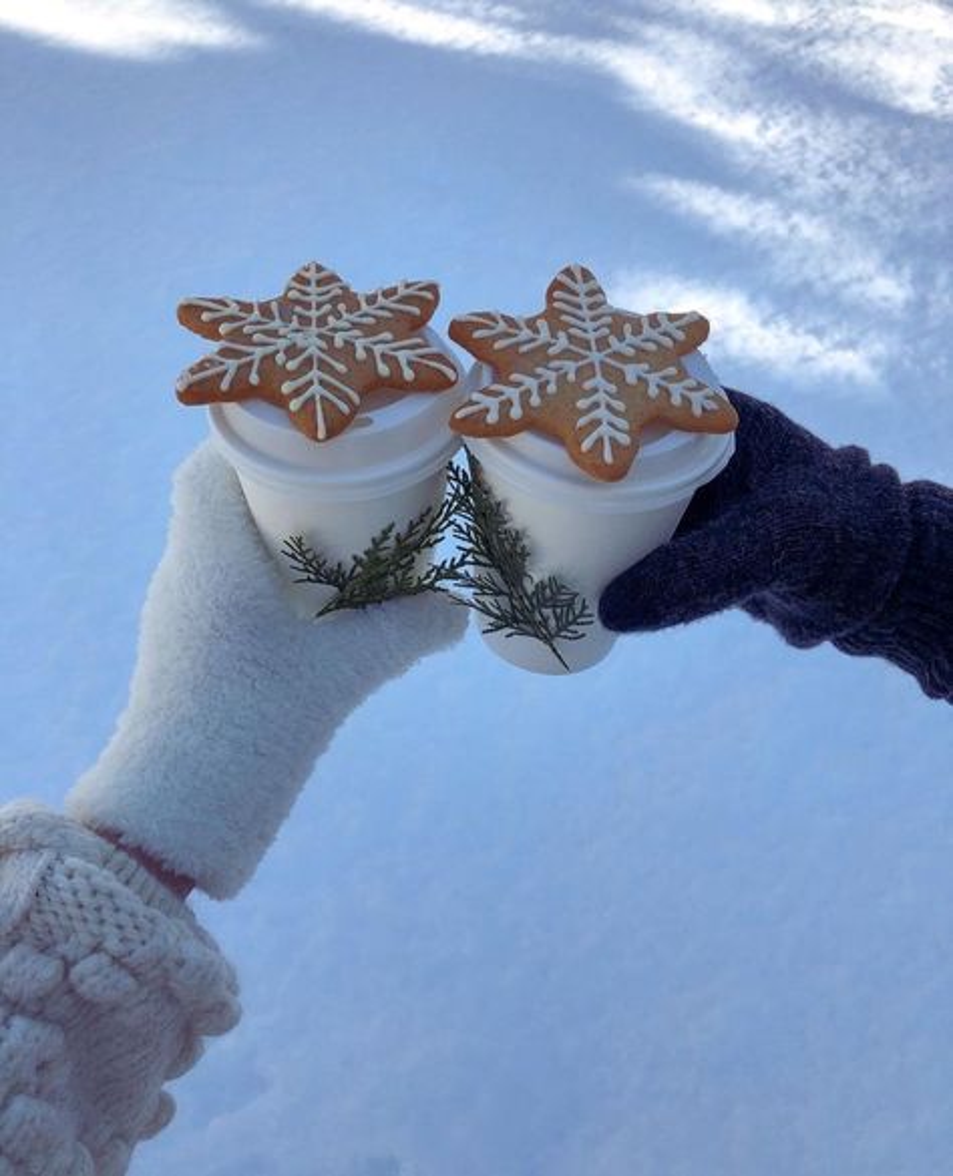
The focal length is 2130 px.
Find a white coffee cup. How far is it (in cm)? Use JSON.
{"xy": [590, 513], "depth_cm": 71.9}
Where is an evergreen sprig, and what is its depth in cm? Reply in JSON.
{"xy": [507, 569], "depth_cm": 75.6}
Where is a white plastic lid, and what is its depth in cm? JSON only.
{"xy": [644, 477], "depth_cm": 71.7}
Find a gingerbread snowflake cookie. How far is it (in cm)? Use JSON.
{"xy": [588, 374], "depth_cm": 72.5}
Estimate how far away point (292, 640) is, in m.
0.734
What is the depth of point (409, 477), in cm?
72.3
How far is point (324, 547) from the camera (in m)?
0.750
